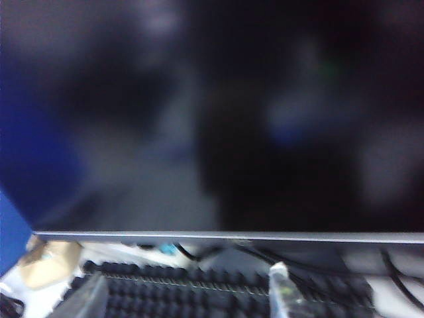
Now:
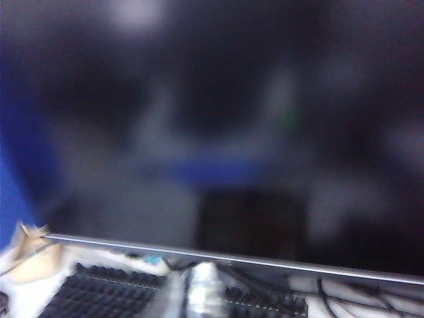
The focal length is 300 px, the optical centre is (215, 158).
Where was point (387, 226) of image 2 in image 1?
out of view
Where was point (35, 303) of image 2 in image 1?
[49, 309]
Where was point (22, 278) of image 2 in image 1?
[39, 283]
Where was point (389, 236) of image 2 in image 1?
out of view
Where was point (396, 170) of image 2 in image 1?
out of view
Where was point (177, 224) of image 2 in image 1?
[173, 197]
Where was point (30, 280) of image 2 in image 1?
[47, 284]
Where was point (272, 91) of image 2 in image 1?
out of view
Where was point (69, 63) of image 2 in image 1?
out of view
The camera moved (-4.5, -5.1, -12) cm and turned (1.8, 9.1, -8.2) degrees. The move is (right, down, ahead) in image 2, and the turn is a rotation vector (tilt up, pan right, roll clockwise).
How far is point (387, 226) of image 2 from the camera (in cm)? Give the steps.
Same point in image 1: out of view, so can't triangulate
Estimated depth ≈ 32.3 cm
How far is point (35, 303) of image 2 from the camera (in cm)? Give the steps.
Same point in image 1: (49, 309)
Lens distortion: small
With the camera's turn undone = (49, 309) rotated by (-1.8, -9.1, 8.2) degrees = (-48, 307)
Disparity in x = -48 - 35 = -83 px
Pixels from centre = -48 - 215 = -263 px
Depth = (focal length × move right - pixels from centre × move ahead) / disparity = (300 × (-4.5) - (-263) × (-12)) / (-83) = (-1350 - 3156) / (-83) = -4506 / (-83) = 54.3 cm
